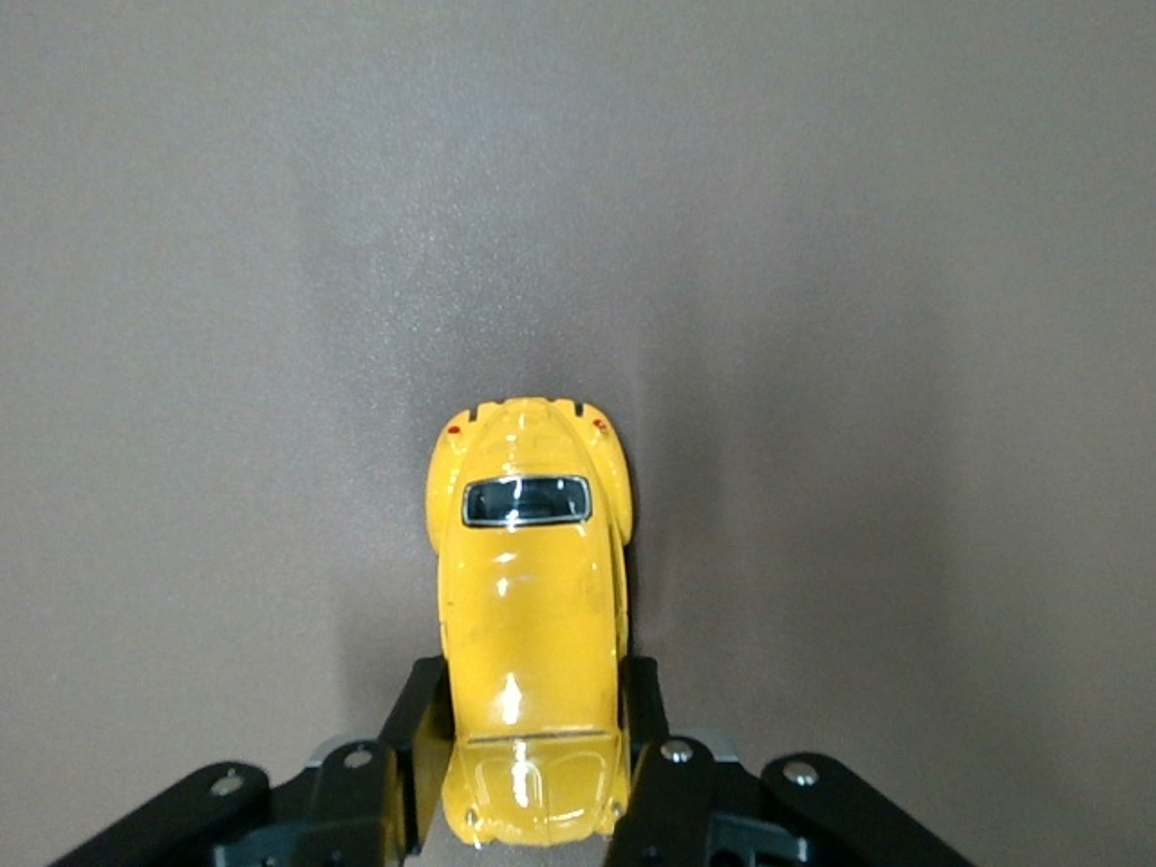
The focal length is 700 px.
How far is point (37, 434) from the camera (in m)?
0.174
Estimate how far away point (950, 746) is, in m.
0.182
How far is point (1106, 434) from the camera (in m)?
0.176
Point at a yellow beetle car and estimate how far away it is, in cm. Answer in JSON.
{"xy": [528, 492], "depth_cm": 14.9}
